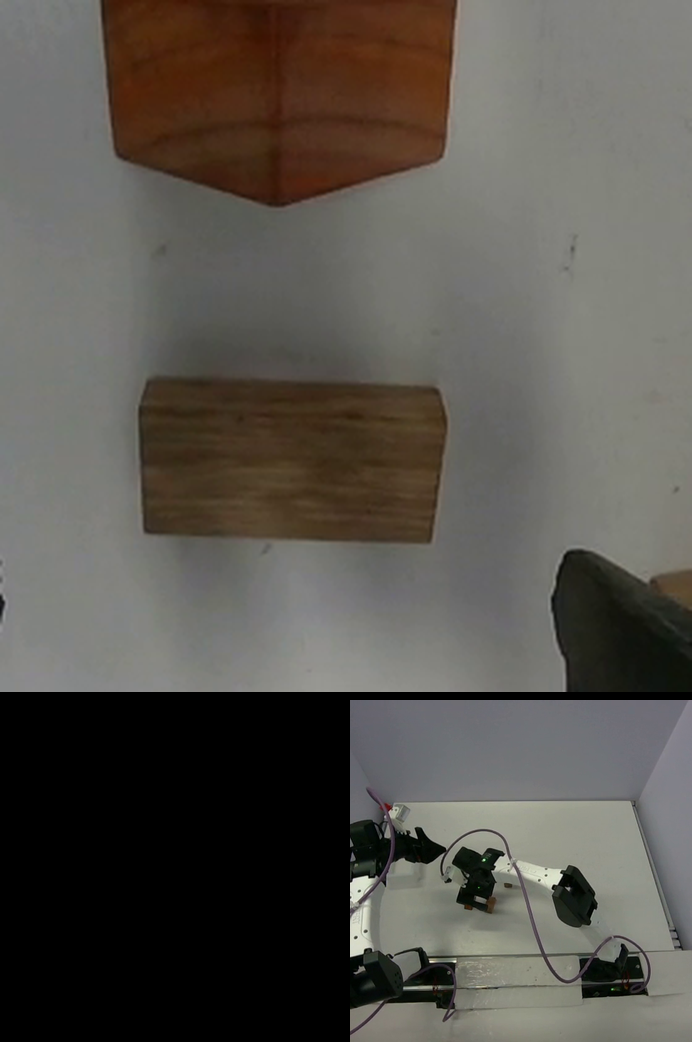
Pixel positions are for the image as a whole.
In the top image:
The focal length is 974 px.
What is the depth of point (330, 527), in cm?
19.8
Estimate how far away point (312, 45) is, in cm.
14.3
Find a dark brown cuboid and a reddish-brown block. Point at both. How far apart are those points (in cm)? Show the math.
Dark brown cuboid: pixel (292, 463), depth ≈ 19.0 cm
Reddish-brown block: pixel (280, 90), depth ≈ 14.3 cm
Gap across the image ≈ 5.7 cm
Depth gap = 19.0 - 14.3 = 4.7 cm
Distance = √(gap across the image² + depth gap²) = √(5.7² + 4.7²) = 7.4 cm
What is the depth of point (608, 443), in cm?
20.5
